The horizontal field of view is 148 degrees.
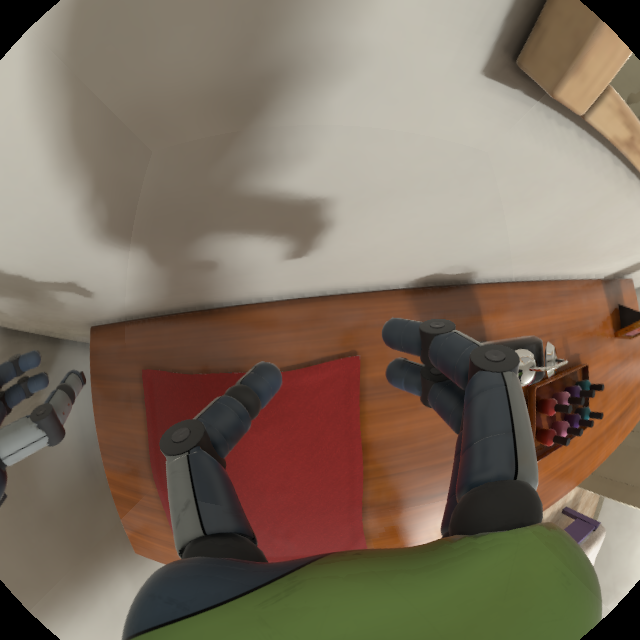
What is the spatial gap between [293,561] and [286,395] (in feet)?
0.927

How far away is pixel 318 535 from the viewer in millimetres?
263

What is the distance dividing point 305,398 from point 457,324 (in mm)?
235

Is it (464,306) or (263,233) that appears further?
(464,306)

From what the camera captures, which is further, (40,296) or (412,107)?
(40,296)

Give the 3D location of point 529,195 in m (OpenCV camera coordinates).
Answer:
(0.147, -0.087, 0.114)

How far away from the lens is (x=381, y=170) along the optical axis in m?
0.108

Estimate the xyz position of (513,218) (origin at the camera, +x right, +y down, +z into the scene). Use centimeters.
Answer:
(15.7, -8.3, 14.7)

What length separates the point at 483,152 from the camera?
8.7cm

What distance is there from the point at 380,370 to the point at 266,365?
22.1 cm

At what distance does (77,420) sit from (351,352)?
0.731m

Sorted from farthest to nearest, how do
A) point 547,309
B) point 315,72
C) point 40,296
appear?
1. point 547,309
2. point 40,296
3. point 315,72

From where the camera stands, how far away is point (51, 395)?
0.289 ft

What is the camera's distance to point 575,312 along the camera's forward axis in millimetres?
319

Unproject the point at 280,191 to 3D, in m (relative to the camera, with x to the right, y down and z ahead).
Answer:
(-0.021, -0.069, 0.120)

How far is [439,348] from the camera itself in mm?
87

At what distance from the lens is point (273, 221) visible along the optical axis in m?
0.148

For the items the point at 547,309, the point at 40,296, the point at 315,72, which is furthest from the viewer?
the point at 547,309

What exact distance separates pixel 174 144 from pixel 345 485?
1.215ft

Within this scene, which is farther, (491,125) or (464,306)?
(464,306)

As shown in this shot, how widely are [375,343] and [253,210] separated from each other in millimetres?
234

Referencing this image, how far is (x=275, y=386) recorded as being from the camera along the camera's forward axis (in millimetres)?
116

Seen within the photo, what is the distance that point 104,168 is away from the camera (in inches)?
2.68
